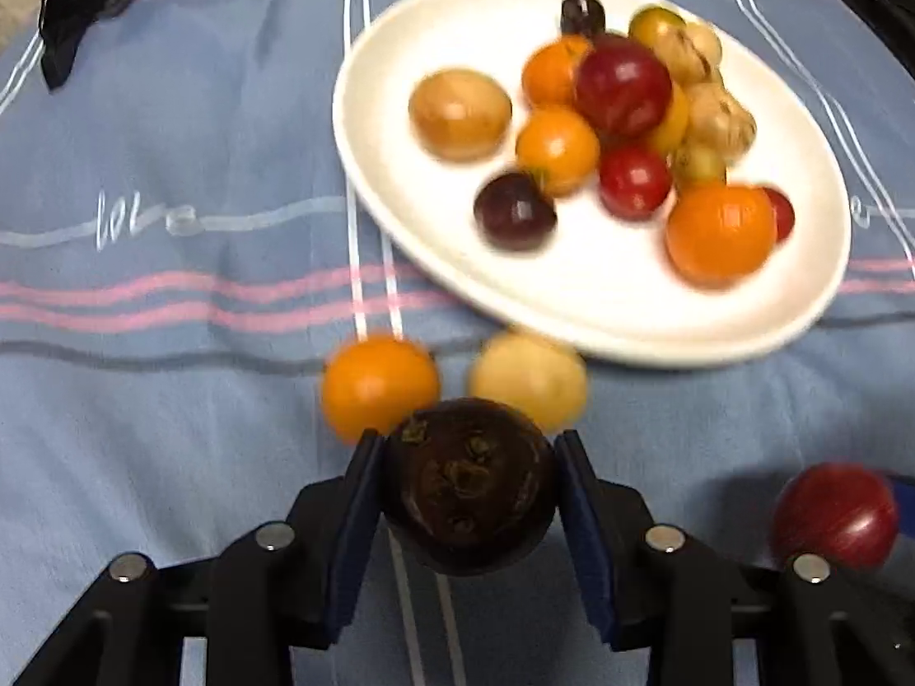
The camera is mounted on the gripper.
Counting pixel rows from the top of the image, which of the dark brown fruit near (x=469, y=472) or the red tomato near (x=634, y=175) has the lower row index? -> the red tomato
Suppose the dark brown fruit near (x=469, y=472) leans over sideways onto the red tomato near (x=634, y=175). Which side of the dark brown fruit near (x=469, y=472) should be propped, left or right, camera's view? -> right
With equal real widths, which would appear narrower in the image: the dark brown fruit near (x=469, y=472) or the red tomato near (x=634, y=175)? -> the red tomato
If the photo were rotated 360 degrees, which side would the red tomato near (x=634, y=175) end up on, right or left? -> right
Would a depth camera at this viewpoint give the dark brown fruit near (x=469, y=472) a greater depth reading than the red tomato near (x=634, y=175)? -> no
